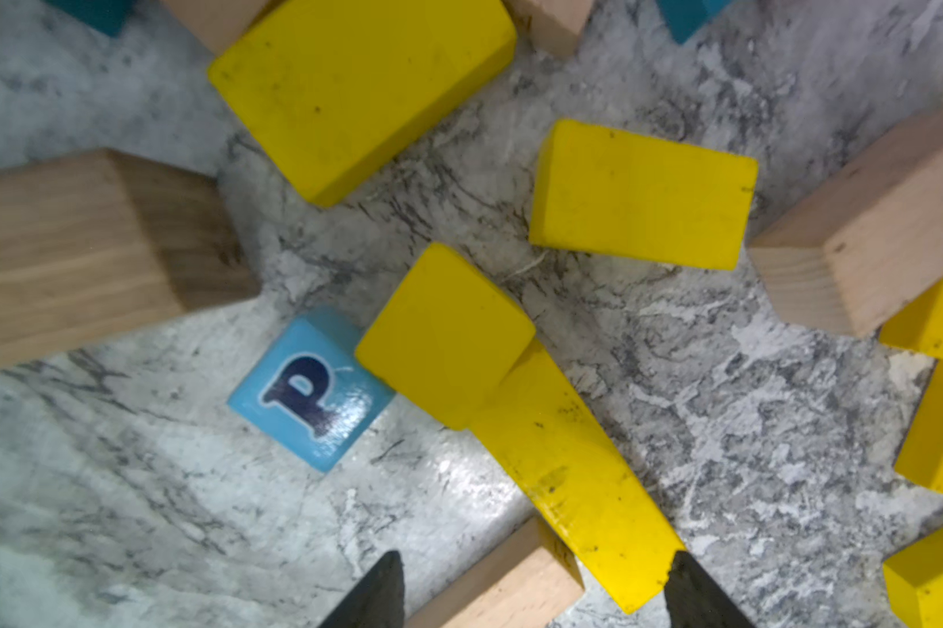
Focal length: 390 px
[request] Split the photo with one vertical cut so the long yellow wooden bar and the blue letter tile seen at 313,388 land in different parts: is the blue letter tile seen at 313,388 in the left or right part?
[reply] left
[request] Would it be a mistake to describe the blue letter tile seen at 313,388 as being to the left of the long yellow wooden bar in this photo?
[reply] no
